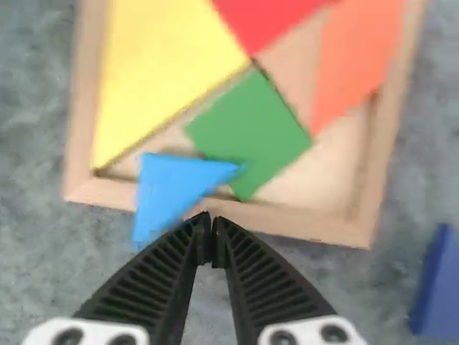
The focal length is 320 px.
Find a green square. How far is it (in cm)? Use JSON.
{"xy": [251, 129], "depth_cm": 12.7}
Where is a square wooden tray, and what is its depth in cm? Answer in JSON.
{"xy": [287, 220], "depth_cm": 13.3}
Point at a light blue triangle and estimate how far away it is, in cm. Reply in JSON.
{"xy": [168, 195], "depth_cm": 12.3}
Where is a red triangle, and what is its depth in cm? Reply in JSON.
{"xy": [269, 18], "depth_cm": 12.3}
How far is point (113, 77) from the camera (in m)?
0.121
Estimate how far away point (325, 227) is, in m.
0.135
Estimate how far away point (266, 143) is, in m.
0.129
